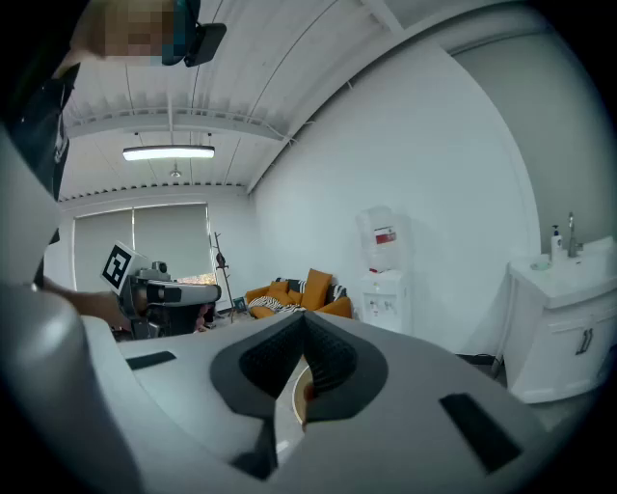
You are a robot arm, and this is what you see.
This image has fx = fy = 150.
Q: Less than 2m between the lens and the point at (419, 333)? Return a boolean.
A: true
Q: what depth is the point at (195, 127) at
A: From the look of it, the point at (195, 127) is 1.15m from the camera.
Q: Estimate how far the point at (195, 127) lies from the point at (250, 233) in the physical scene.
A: The estimated distance from the point at (195, 127) to the point at (250, 233) is 2.34m.
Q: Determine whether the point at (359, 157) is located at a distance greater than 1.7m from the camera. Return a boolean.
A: false
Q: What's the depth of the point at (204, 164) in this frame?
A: In camera coordinates, the point at (204, 164) has a depth of 2.08m.
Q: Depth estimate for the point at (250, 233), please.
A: Along the camera's viewing axis, the point at (250, 233) is 3.22m out.
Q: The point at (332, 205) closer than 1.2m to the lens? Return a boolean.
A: false
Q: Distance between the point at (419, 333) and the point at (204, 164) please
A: The distance of the point at (419, 333) from the point at (204, 164) is about 3.71m.
